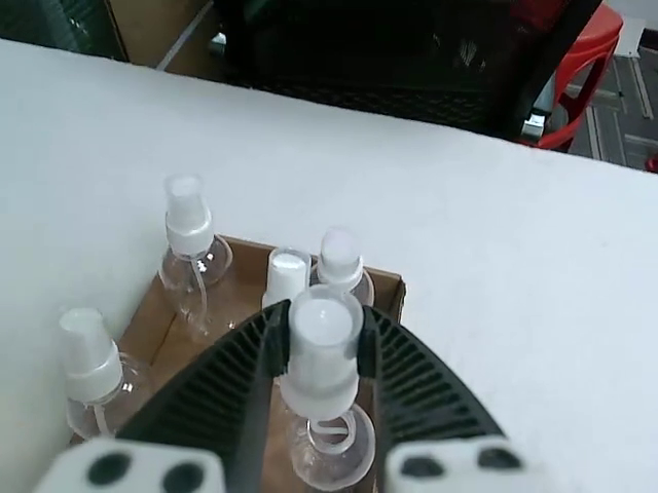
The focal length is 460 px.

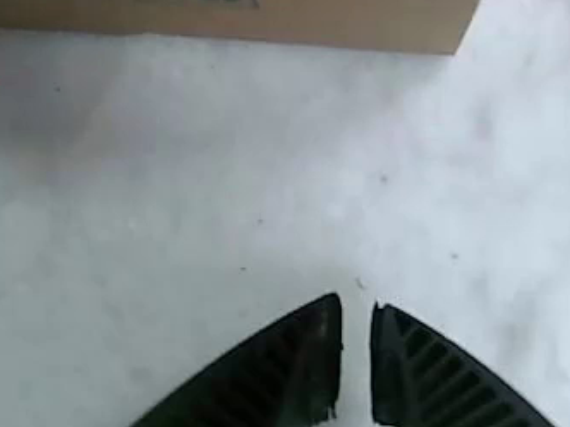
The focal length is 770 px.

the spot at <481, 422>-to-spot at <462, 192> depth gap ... 4.3 centimeters
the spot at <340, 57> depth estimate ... 15.0 centimeters
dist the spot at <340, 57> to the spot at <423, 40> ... 1.9 centimeters
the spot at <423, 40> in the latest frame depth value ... 13.7 centimeters
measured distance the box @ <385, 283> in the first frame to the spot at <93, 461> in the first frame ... 26.3 centimeters
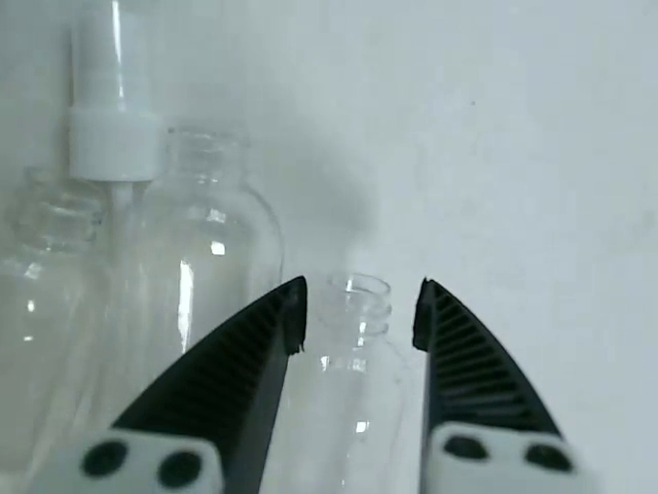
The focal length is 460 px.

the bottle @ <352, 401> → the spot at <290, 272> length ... 5.5 centimeters
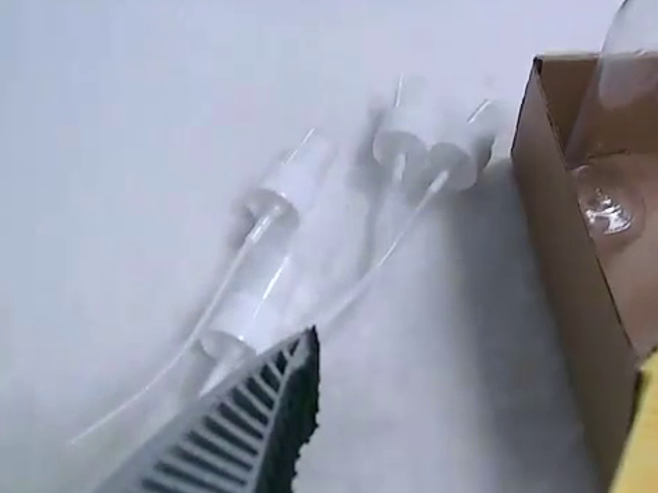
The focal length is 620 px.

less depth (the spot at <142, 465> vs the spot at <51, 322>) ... the spot at <142, 465>
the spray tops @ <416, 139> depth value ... 25.8 centimeters
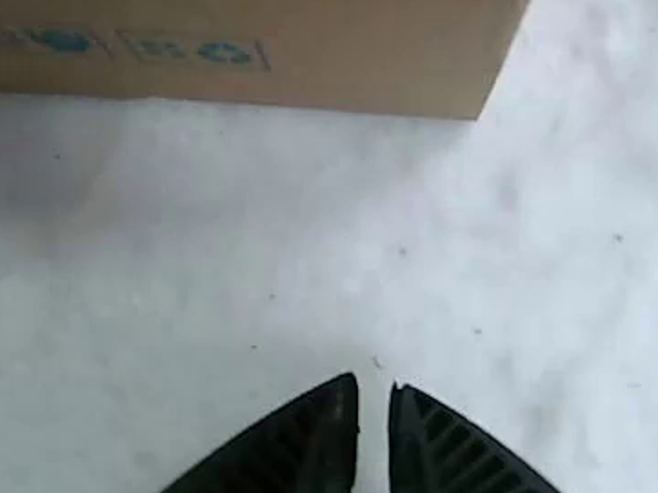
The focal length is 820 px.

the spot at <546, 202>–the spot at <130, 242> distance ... 7.5 centimeters
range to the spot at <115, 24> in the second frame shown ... 14.9 centimeters
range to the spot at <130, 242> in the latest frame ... 15.3 centimeters
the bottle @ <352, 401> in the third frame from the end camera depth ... 16.9 centimeters
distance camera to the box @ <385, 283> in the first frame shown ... 32.6 centimeters
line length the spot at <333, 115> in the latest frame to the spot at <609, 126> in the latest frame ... 5.0 centimeters
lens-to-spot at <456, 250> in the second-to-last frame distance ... 24.3 centimeters
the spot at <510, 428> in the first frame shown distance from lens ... 32.7 centimeters
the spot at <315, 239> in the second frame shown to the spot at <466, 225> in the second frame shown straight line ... 2.9 centimeters
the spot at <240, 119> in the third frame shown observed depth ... 14.0 centimeters
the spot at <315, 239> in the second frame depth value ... 14.7 centimeters
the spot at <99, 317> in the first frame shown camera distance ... 18.7 centimeters
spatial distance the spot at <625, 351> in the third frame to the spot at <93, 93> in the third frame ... 20.5 centimeters
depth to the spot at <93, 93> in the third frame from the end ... 13.0 centimeters
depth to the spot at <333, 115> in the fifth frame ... 15.3 centimeters
